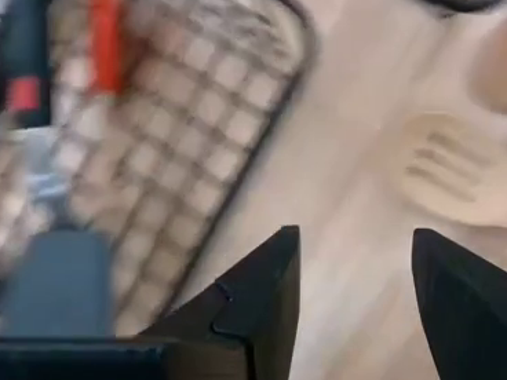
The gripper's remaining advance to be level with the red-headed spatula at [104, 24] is 8 in.
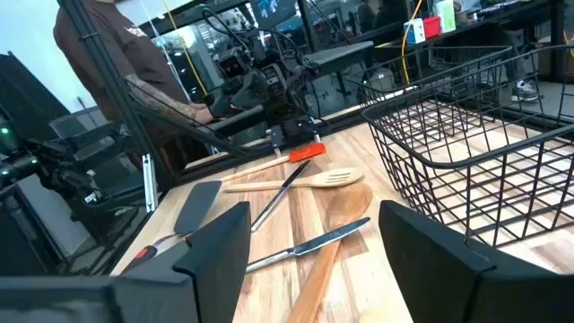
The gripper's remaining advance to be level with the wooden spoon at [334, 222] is 9 in.
